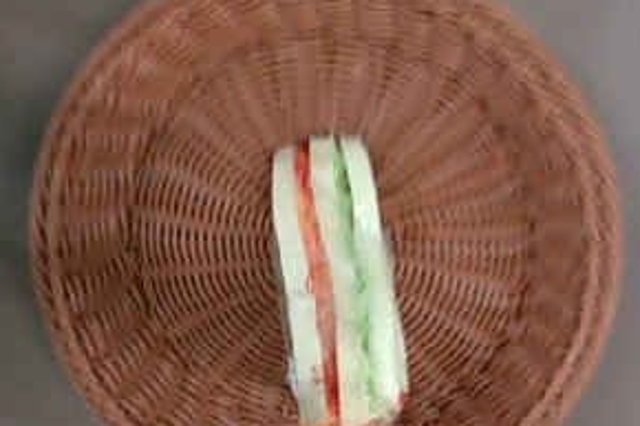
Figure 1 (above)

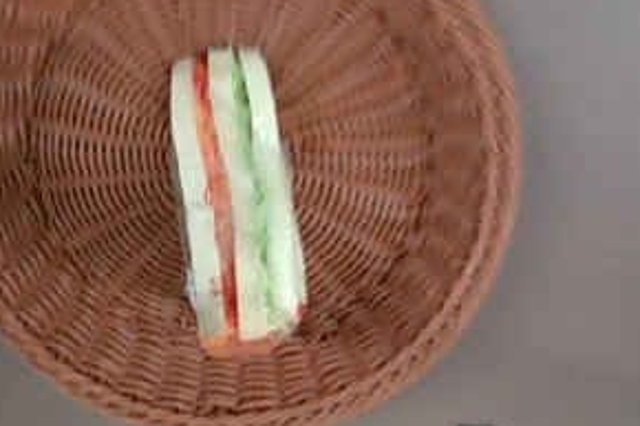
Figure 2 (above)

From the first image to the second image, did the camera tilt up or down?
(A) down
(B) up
(A)
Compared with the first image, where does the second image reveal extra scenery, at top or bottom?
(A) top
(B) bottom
(B)
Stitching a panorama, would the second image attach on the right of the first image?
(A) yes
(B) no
(A)
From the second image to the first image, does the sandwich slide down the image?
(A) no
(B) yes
(B)
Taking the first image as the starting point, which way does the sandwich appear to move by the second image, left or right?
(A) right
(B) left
(B)
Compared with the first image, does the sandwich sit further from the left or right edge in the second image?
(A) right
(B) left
(A)
